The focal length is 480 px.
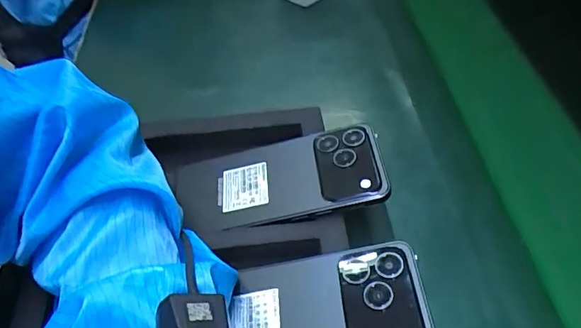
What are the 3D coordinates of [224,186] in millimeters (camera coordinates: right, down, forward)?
(-50, 17, 365)

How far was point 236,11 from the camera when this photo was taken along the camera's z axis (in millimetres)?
670

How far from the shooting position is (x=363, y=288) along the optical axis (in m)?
0.283

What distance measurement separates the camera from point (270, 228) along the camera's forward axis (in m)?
0.337

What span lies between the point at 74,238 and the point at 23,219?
0.111 feet

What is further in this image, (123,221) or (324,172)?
(324,172)

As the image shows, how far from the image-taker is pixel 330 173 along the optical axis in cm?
34.8

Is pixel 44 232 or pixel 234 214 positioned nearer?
pixel 44 232

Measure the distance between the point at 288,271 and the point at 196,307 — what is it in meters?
0.094

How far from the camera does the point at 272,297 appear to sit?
0.295 meters

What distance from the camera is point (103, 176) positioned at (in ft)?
0.895

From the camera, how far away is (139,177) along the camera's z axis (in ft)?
0.907

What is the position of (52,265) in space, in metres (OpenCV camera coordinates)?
(-0.129, 0.055, 0.258)

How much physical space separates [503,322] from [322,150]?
0.169 meters

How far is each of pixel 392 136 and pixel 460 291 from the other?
149 mm

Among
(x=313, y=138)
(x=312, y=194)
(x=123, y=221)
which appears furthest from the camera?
(x=313, y=138)

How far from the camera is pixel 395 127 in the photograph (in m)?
0.440

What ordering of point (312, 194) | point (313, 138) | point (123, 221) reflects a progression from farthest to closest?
point (313, 138) → point (312, 194) → point (123, 221)

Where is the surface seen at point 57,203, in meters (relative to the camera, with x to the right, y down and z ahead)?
(-0.132, 0.022, 0.270)

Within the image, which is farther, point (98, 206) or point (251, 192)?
point (251, 192)

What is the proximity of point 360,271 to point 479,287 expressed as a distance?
0.096 meters

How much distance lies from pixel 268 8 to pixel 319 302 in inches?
16.71

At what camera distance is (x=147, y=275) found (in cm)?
24.5
